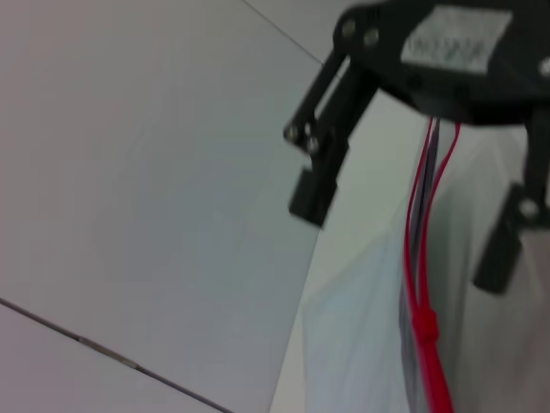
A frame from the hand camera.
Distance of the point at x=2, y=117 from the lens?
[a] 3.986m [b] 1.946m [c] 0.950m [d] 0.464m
d
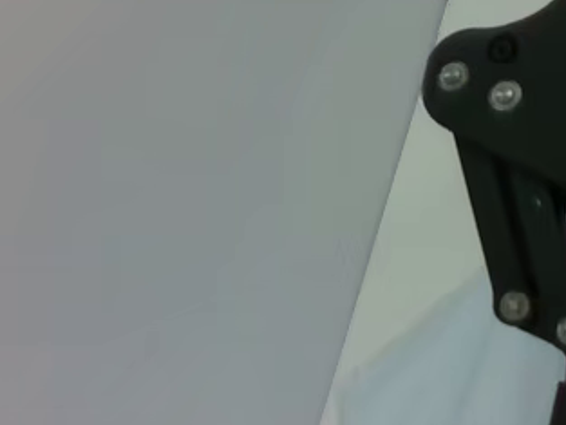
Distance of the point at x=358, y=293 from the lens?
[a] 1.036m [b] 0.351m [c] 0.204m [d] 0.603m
d
